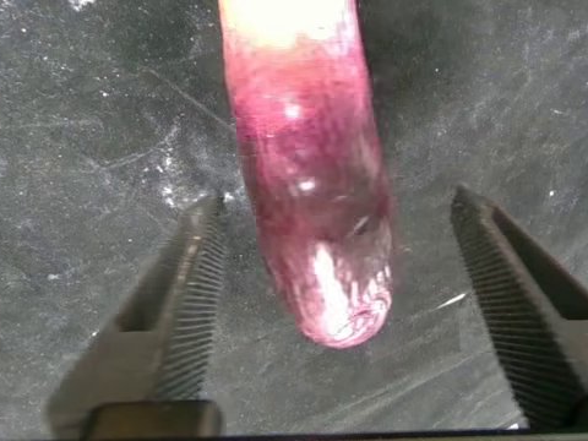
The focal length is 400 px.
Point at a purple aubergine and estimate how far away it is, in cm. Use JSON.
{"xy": [297, 77], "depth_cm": 8.7}
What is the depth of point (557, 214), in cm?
21.2
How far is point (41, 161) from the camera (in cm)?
10.9
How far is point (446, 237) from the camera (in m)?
0.189
